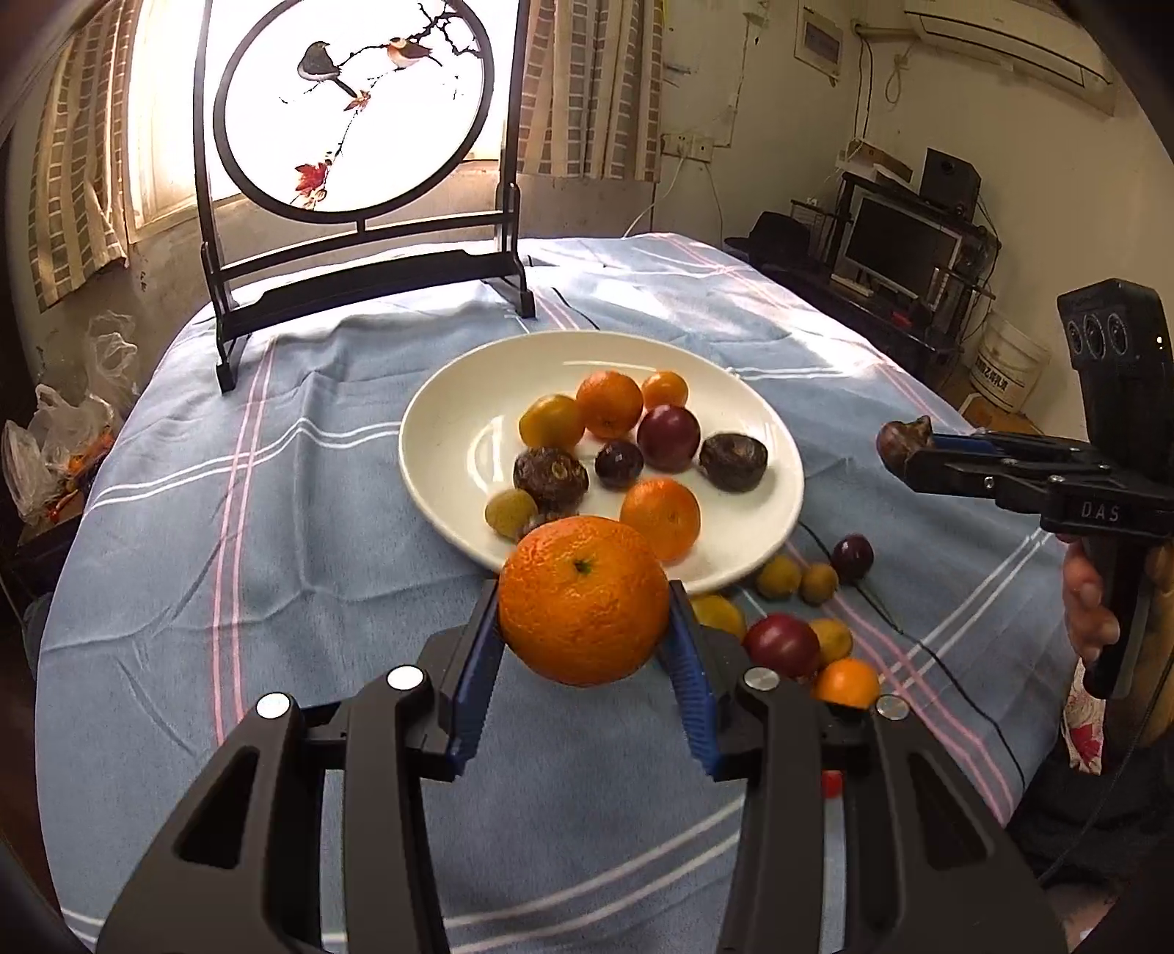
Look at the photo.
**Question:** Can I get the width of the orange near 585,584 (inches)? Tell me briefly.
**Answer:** It's about 1.6 inches across.

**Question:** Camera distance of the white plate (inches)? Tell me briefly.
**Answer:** It's roughly 11.7 inches from the lens.

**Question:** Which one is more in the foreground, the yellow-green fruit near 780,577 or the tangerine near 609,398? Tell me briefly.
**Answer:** The yellow-green fruit, it seems.

